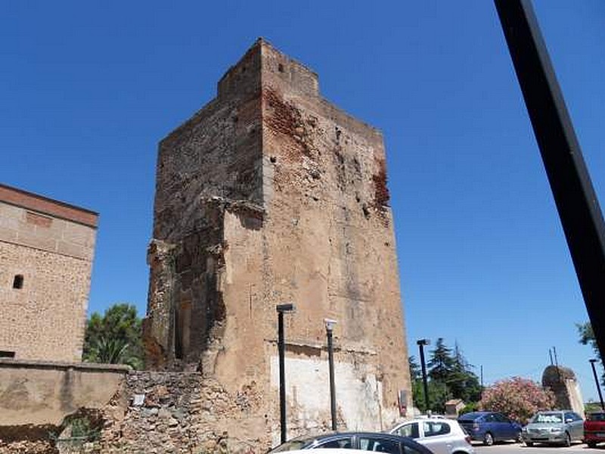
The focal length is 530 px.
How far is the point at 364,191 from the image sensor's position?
1944 cm

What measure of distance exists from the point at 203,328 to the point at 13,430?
199 inches

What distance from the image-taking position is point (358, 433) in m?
8.61

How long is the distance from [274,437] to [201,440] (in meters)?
2.25

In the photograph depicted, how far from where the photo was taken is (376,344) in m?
17.7

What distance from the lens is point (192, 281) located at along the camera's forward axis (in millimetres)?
15242

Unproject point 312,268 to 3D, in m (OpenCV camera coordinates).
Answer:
(0.32, 1.28, 16.41)

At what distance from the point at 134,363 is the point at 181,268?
24.7 meters

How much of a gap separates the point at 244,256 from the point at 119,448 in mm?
5677

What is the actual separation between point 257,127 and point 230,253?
447 centimetres

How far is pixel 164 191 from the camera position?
19.9m

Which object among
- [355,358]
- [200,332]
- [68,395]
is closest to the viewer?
[68,395]

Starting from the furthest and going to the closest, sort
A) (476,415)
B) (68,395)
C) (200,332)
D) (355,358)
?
(476,415) > (355,358) > (200,332) > (68,395)

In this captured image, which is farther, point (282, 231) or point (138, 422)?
point (282, 231)

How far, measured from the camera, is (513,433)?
22453 millimetres

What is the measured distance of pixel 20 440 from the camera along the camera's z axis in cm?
1001

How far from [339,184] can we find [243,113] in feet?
13.6

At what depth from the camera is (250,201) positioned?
15.7m

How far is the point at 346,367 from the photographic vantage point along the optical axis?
1630 centimetres

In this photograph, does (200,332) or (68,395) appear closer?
(68,395)

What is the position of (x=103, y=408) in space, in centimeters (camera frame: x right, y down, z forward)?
(-420, 382, 1109)

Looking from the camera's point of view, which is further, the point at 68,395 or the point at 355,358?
the point at 355,358

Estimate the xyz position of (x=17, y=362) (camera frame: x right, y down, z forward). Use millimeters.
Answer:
(-5533, 2631, 10203)
